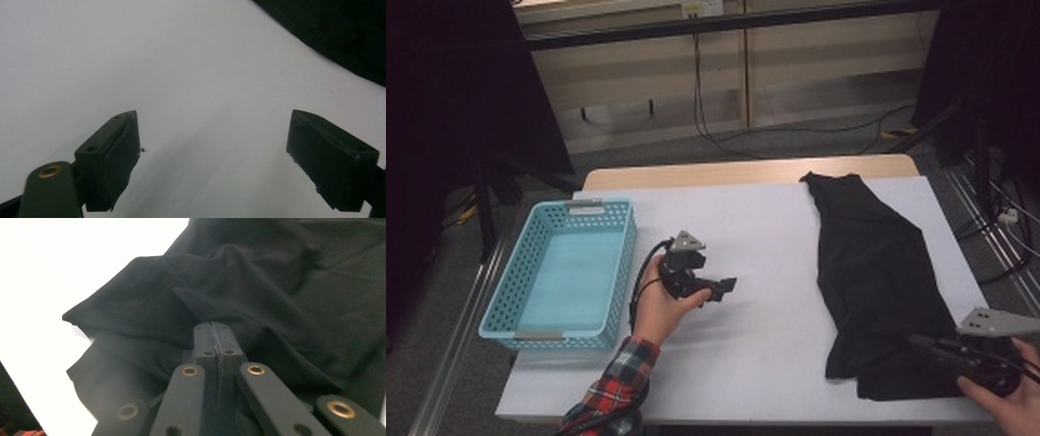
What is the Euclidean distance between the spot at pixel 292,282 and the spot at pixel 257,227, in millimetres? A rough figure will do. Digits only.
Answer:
67
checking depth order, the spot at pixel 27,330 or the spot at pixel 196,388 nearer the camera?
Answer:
spot at pixel 196,388
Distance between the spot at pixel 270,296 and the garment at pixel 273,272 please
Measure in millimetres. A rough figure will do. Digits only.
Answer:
29
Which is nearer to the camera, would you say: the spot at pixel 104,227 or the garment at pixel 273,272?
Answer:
garment at pixel 273,272
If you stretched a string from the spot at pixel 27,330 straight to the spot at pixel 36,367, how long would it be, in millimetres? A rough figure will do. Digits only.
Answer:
48
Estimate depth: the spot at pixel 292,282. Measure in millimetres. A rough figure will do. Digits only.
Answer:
173
